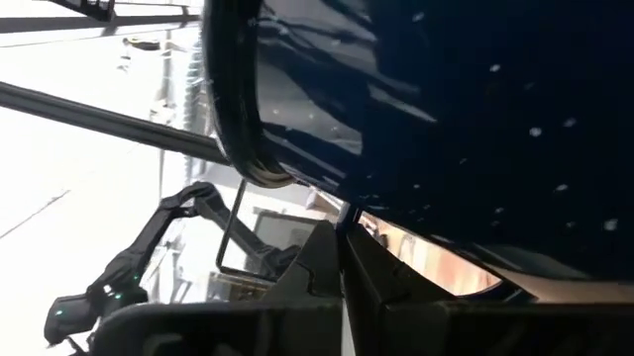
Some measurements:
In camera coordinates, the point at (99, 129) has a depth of 561 mm.
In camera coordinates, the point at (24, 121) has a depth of 2441 mm.
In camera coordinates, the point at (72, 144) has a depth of 2840 mm.
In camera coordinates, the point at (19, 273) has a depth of 2537 mm.
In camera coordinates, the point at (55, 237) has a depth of 2791 mm.
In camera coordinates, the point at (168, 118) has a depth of 3869 mm.
